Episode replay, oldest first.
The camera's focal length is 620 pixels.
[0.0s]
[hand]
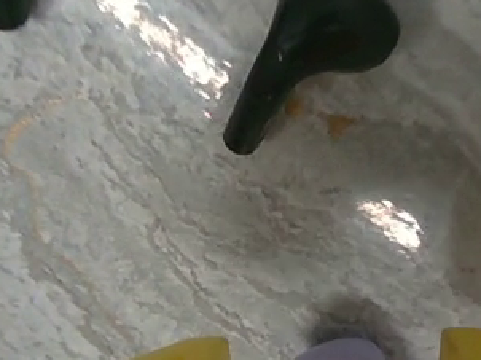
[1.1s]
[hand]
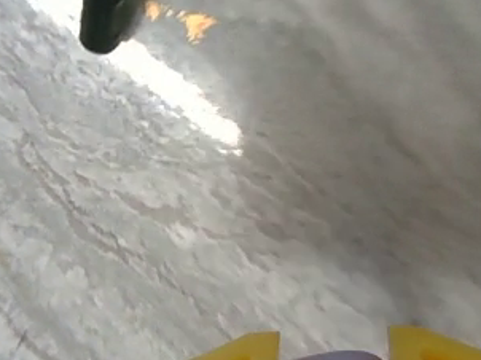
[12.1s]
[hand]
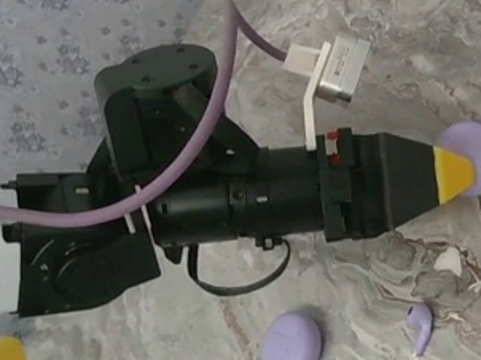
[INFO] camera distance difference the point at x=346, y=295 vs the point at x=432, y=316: 60 millimetres
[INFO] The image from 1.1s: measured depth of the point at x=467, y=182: 97 millimetres
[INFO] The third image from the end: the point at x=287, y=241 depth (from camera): 105 millimetres
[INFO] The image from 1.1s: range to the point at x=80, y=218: 116 millimetres
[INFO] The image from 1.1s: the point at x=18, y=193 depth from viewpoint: 117 millimetres
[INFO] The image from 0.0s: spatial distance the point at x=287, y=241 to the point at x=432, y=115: 33 millimetres
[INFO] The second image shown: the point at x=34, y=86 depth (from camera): 106 millimetres
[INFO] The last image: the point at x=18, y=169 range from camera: 827 millimetres
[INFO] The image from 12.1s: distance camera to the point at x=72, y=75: 852 millimetres
